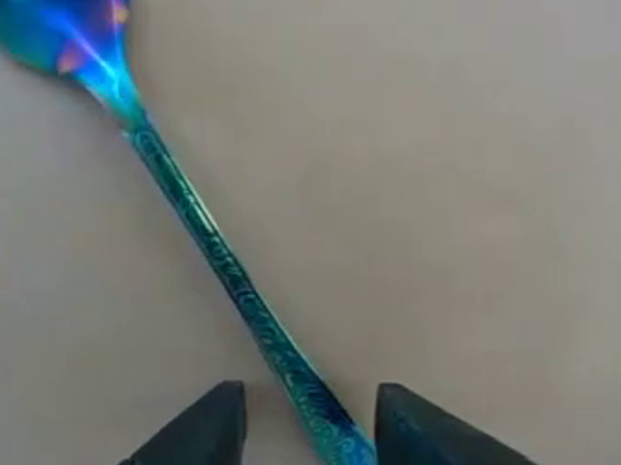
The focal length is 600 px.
what correction lines the end effector up with the spoon at pixel (49, 8)? horizontal and vertical Left 37 mm, then up 65 mm.
